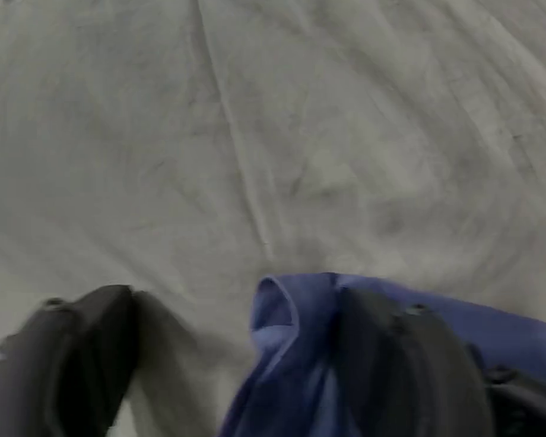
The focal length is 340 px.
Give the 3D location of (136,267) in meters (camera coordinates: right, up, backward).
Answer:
(-0.050, -0.020, -0.118)

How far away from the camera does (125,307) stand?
10.6cm

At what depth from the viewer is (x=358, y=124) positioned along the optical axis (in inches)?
5.85

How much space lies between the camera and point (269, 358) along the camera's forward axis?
0.348 feet

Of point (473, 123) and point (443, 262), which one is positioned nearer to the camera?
point (443, 262)

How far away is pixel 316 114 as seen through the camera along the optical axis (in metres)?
0.151

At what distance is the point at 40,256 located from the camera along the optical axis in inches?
4.59

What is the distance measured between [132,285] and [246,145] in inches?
2.91

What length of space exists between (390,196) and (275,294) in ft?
0.199

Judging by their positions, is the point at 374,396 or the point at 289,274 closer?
the point at 374,396

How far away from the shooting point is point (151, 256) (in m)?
0.120

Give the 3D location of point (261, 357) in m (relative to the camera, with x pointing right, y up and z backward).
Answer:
(-0.003, -0.046, -0.106)

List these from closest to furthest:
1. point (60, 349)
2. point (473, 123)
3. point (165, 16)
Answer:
1. point (60, 349)
2. point (473, 123)
3. point (165, 16)

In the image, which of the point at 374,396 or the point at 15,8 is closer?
the point at 374,396

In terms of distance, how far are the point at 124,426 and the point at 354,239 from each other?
0.108m

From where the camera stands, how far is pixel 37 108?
14.9cm

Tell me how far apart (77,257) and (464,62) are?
0.229m

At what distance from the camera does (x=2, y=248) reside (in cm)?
11.6

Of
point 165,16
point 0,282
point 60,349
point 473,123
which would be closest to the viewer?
point 60,349

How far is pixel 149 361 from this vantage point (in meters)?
0.109

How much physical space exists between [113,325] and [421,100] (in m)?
0.168

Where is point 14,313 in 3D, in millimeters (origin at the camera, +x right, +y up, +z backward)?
(-99, -44, -106)

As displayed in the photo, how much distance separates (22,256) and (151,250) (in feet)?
0.190
